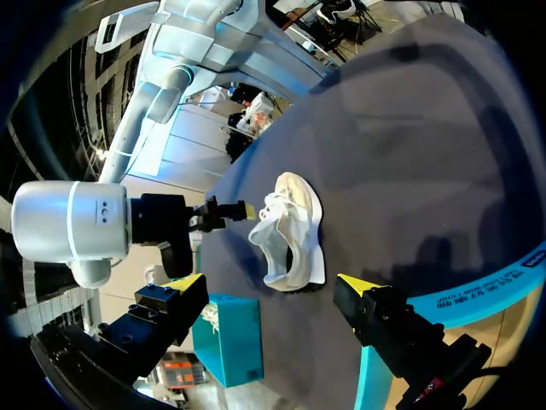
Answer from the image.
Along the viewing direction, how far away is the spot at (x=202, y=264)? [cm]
The depth is 103.4 centimeters.
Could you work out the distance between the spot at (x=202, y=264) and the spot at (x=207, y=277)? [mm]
137 millimeters or so.
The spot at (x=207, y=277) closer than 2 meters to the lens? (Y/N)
Y
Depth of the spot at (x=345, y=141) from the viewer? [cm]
I'd say 37.8 centimeters.
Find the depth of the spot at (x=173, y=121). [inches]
66.7 inches from the camera.
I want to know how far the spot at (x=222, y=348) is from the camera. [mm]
It's 381 millimeters away.
